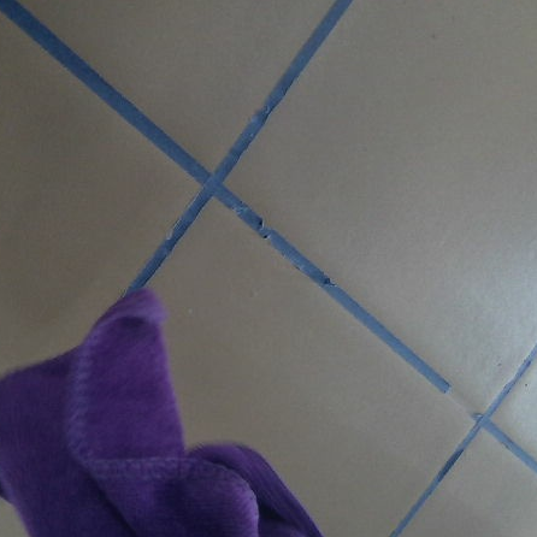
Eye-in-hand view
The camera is 356 mm above the work surface.
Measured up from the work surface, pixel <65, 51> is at 0 mm.
